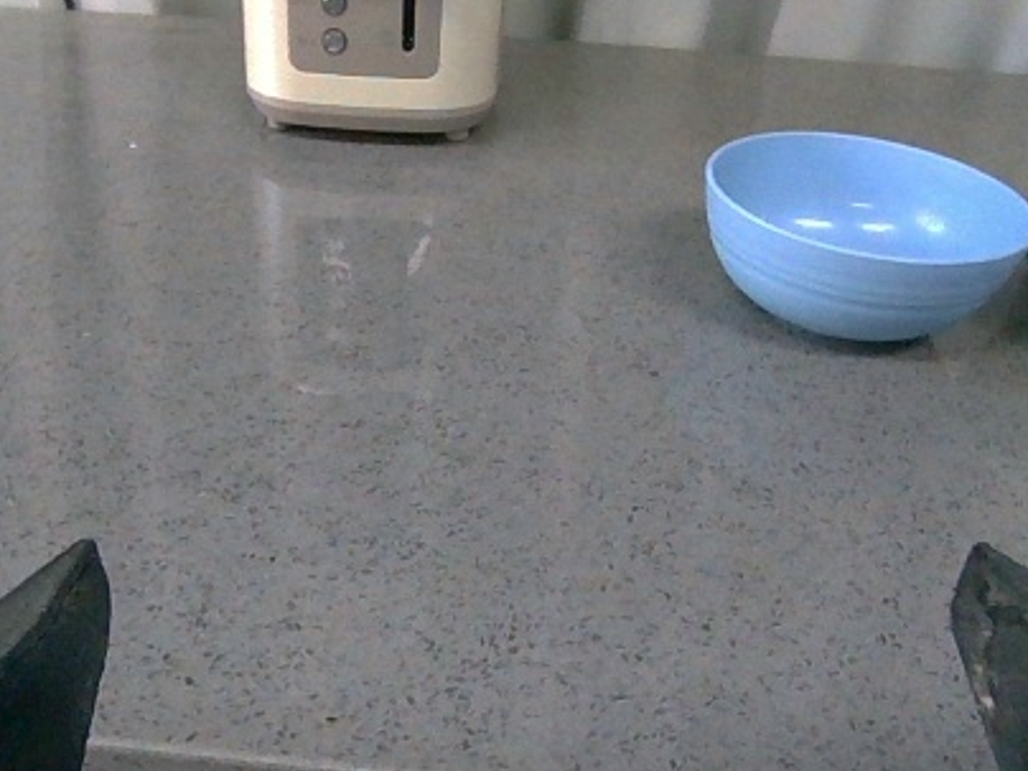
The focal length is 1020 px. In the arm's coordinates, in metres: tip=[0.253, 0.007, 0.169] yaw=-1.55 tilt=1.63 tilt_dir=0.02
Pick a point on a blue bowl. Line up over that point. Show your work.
Blue bowl: pixel (871, 263)
Where the gripper would land: below the image
Gap right in the image ≈ 0.159 m
Gap up in the image ≈ 0.269 m
Image right, in the arm's axes = (cos(yaw), sin(yaw)) = (cos(-1.55), sin(-1.55)) = (0.021, -1.000)
Image up, in the arm's axes = (-sin(yaw), cos(yaw)) = (1.000, 0.021)
Move = gap right · image right + gap up · image up = 0.159 · (0.021, -1.000) + 0.269 · (1.000, 0.021) = (0.272, -0.153) m
Target = tip + move = (0.253, 0.007) + (0.272, -0.153) = (0.525, -0.146) m
Distance to move = √(0.272² + (-0.153)²) = 0.312 m
Already lined up (within 0.02 m)? 0.312 ≥ 0.02, so no
